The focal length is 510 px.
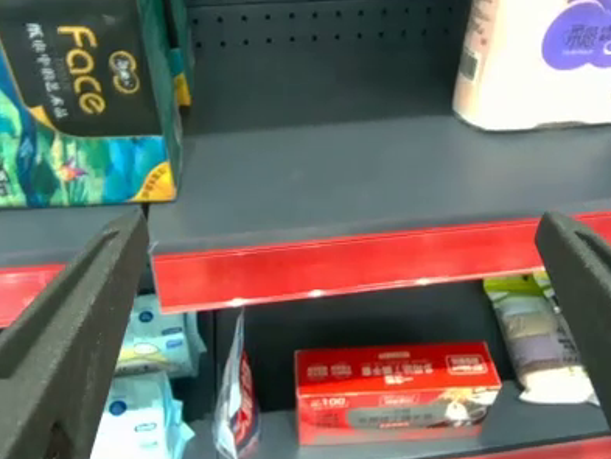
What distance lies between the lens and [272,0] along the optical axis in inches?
21.13

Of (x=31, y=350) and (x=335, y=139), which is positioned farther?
(x=335, y=139)

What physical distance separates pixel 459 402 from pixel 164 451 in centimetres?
35.4

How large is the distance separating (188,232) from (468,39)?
28.0cm

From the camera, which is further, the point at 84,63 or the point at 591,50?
the point at 591,50

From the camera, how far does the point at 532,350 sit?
731 mm

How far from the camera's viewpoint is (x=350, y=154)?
41.7 cm

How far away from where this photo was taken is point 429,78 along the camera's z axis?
1.712 feet

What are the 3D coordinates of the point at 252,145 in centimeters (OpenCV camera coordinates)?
(-4.5, -7.0, 43.0)

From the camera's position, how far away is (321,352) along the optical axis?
623 millimetres

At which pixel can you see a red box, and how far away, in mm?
[398,395], 588 mm

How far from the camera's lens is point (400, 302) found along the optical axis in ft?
2.750

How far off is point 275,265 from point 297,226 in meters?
0.030

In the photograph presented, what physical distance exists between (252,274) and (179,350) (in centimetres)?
40.3

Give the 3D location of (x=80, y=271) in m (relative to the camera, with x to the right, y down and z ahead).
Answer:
(-0.047, 0.009, 0.105)

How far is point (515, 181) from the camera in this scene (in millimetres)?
386

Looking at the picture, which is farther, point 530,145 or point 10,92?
point 530,145

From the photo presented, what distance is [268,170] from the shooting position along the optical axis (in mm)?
401
